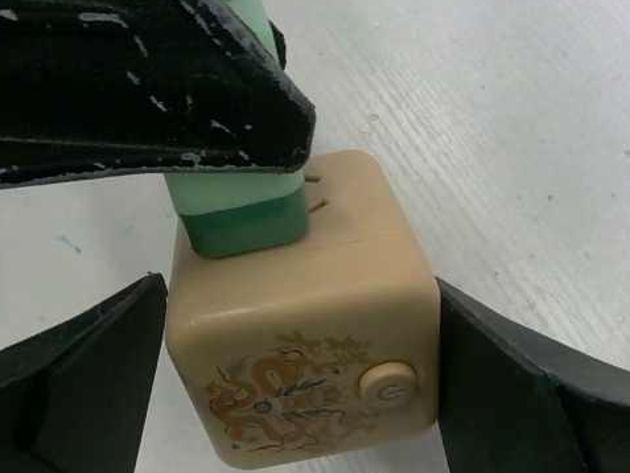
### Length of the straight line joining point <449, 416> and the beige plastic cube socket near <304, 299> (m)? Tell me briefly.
The distance from point <449, 416> to the beige plastic cube socket near <304, 299> is 0.049 meters.

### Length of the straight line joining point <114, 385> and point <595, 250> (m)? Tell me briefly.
The distance from point <114, 385> to point <595, 250> is 0.162 meters.

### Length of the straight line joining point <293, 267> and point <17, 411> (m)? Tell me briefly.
The distance from point <293, 267> to point <17, 411> is 0.053 meters.

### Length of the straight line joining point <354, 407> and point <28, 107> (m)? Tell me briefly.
The distance from point <354, 407> to point <28, 107> is 0.087 meters.

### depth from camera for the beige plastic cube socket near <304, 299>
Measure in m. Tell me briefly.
The z-distance from the camera to the beige plastic cube socket near <304, 299> is 0.098 meters.

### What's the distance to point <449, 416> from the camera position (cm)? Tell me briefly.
The distance from the camera to point <449, 416> is 12.0 centimeters.

